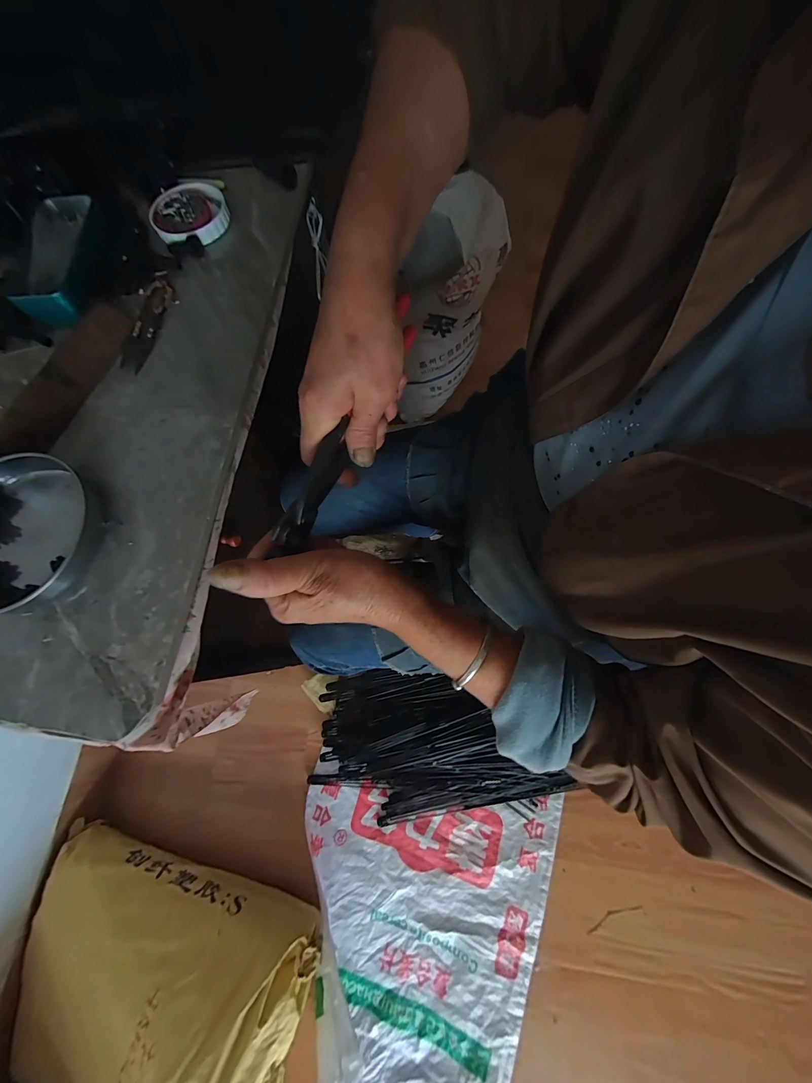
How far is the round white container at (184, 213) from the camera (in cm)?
40.4
